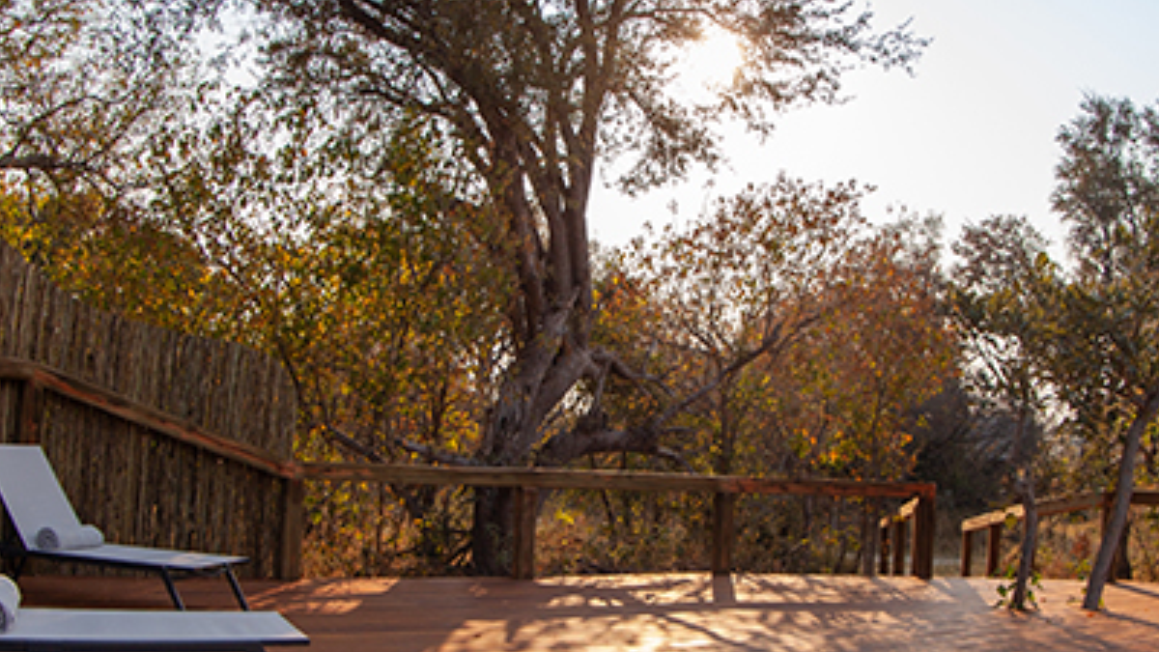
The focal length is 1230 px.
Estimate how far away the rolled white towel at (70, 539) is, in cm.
562.9
